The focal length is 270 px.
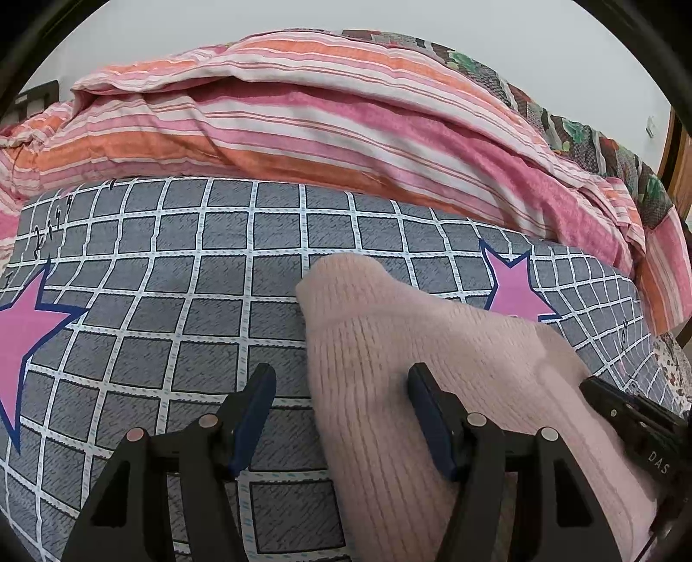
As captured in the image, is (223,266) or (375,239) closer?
(223,266)

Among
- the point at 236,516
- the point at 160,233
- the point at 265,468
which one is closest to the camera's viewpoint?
the point at 236,516

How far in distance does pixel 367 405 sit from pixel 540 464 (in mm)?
70

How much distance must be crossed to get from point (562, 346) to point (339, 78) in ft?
0.979

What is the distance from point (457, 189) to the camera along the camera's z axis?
252 millimetres

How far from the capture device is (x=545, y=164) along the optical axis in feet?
0.754

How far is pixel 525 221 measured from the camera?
26.6 centimetres

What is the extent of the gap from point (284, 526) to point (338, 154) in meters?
0.278

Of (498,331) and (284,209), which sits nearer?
(498,331)

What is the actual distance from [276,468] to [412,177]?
26.8cm

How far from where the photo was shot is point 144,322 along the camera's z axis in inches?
5.39

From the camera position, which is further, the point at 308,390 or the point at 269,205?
the point at 269,205

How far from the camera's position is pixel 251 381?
0.317 feet

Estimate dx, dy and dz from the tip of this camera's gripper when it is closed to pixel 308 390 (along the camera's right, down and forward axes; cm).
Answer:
(-1.7, 1.2, 0.3)

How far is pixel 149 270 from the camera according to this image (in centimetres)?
16.6

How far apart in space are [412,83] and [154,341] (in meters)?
0.310

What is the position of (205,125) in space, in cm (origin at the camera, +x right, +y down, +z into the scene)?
(-13.4, -17.3, 19.5)

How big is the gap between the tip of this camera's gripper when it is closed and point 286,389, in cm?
3.1

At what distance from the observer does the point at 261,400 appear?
0.304ft

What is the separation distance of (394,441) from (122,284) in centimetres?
20.7

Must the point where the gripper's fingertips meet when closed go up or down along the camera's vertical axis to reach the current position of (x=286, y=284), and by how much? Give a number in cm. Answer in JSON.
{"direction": "up", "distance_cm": 4.6}

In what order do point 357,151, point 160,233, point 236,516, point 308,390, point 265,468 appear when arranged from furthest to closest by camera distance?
point 357,151
point 160,233
point 308,390
point 265,468
point 236,516

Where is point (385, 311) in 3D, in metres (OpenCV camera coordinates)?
(0.022, 0.006, 0.135)

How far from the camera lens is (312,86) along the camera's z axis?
0.191m

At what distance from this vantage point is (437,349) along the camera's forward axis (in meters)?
0.128

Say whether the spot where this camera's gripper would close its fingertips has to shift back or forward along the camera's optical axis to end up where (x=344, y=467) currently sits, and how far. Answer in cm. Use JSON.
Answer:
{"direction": "back", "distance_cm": 4.1}

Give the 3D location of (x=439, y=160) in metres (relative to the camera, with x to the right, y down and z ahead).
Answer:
(0.100, -0.144, 0.233)
